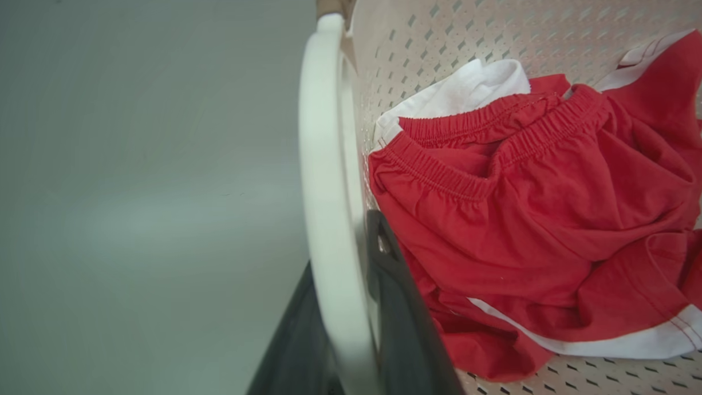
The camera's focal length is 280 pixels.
The white garment seen at <468, 87> is at a depth of 17.8 centimeters.
The z-distance from the camera to the spot at pixel <238, 162> is 32.9 centimeters.
The estimated depth of the spot at pixel <73, 309> from the camera is 30.3 centimeters.
Weighing the spot at pixel <187, 262> against the spot at pixel <517, 113> for camera distance, the nearer is the spot at pixel <517, 113>.
